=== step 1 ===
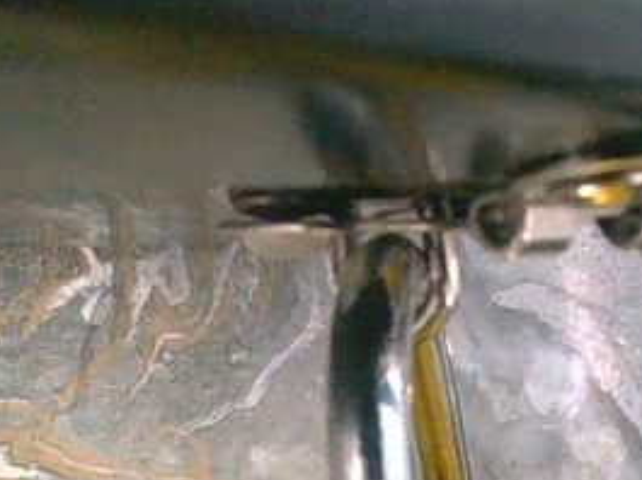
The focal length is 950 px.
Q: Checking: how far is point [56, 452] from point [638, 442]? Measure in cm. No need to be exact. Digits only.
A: 15
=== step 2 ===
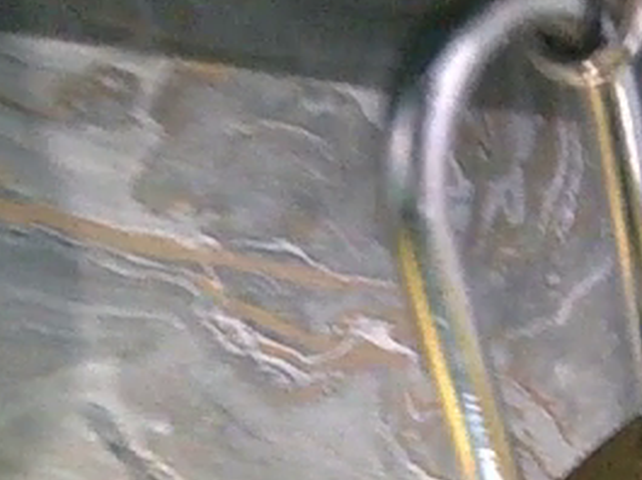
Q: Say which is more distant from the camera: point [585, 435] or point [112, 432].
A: point [585, 435]
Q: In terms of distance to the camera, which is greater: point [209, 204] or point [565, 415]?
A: point [565, 415]
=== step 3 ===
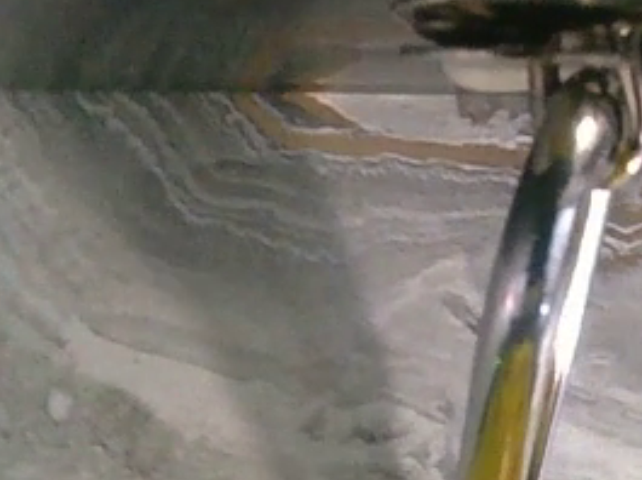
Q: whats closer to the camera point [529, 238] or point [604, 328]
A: point [529, 238]
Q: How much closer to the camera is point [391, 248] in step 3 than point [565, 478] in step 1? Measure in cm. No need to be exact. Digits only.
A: 8
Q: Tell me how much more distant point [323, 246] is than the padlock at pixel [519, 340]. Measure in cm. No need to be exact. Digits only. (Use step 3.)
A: 4
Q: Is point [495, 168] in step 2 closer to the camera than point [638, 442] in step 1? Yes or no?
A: yes
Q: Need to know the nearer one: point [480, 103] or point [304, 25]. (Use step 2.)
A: point [304, 25]
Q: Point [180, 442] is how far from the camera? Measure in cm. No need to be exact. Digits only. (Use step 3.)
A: 10
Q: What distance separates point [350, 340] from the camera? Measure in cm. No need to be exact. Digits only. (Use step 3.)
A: 11
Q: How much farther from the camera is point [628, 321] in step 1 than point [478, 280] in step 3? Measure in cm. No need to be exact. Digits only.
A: 10
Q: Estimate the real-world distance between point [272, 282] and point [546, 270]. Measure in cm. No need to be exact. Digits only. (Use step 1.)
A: 8
